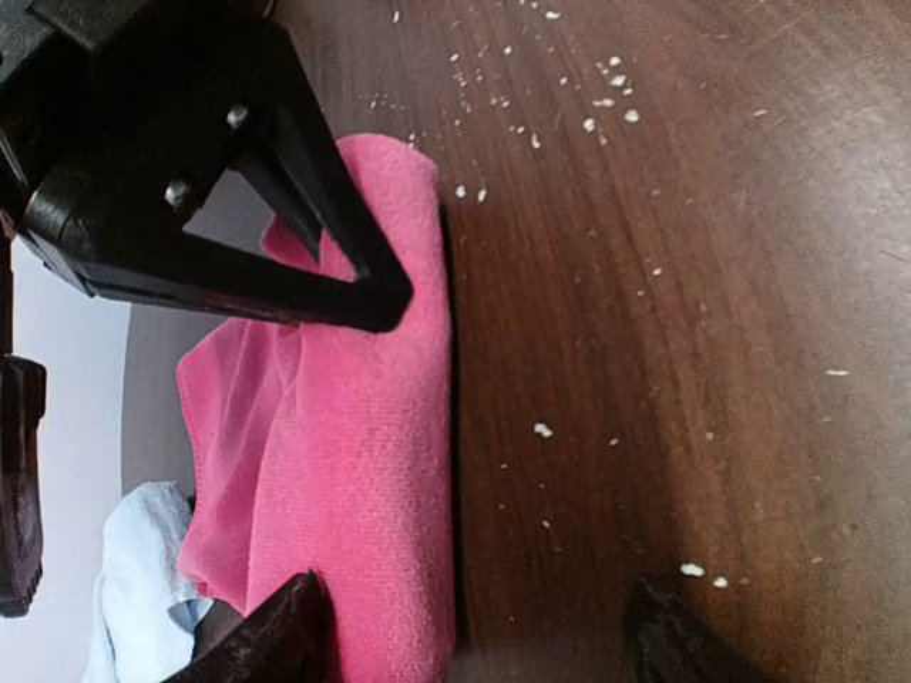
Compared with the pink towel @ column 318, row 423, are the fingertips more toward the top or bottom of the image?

bottom

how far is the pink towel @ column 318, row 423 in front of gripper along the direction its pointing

1.1 inches

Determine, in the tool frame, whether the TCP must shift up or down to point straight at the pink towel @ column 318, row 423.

up

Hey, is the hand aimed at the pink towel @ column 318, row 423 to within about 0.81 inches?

no

